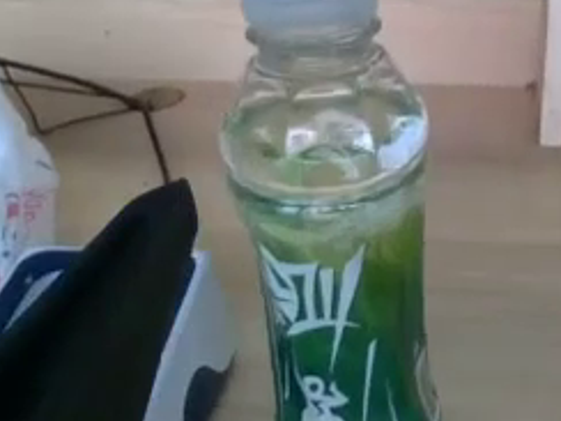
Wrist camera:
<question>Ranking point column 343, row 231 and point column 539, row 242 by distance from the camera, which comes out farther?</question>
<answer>Point column 539, row 242</answer>
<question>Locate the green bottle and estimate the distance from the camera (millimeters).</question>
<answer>column 327, row 279, 243 mm</answer>
